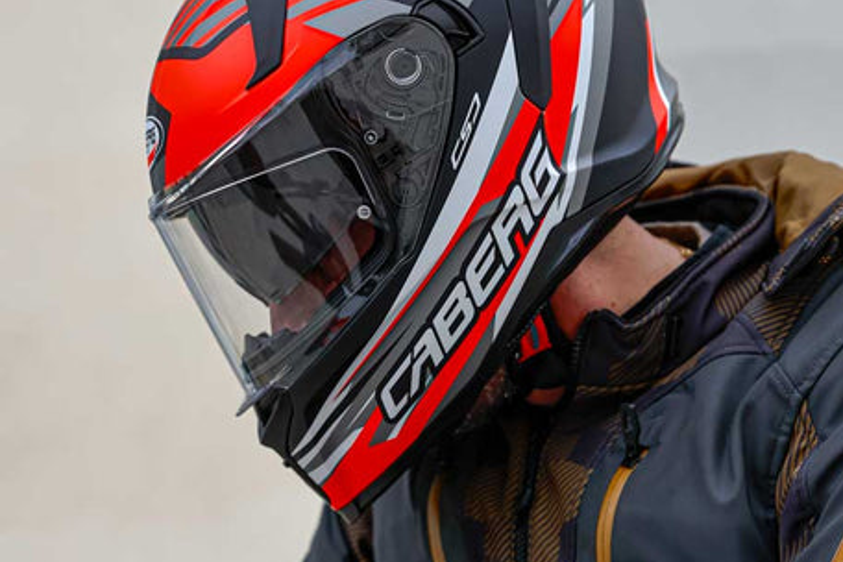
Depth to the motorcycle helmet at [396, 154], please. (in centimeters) 108.2 centimeters.
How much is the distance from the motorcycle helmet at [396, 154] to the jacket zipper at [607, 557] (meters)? 0.250 meters.
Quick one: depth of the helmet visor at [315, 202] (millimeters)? 1082 millimeters.
